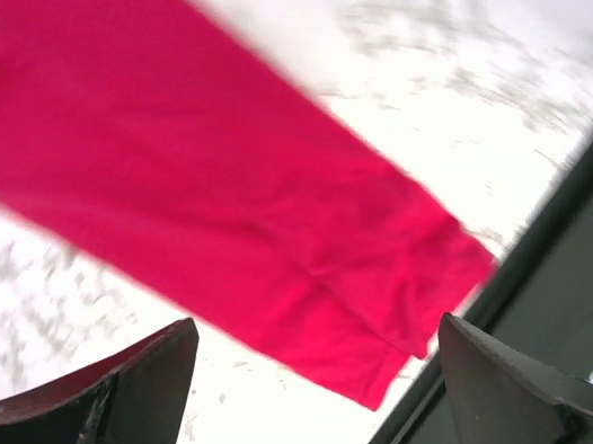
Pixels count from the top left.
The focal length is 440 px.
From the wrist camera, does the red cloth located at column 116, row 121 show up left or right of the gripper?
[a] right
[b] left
[b] left
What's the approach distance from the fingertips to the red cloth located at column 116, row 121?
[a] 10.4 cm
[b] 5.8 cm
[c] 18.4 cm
[c] 18.4 cm
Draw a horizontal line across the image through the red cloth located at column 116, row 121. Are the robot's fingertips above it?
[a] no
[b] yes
[a] no
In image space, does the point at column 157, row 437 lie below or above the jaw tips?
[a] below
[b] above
[a] below
